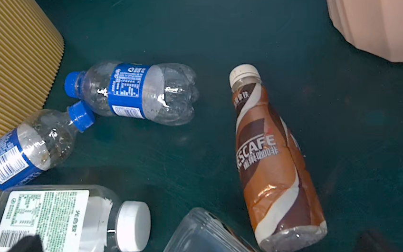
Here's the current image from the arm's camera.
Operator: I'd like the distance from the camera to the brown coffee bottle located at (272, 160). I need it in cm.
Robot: 27.2 cm from the camera.
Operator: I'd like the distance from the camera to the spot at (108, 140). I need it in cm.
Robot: 38.2 cm from the camera.
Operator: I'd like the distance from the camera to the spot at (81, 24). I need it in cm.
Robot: 46.4 cm from the camera.
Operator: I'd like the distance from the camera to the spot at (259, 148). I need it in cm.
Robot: 28.0 cm from the camera.
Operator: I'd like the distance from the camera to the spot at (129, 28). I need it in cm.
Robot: 43.9 cm from the camera.
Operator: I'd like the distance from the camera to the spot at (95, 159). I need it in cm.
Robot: 37.7 cm from the camera.
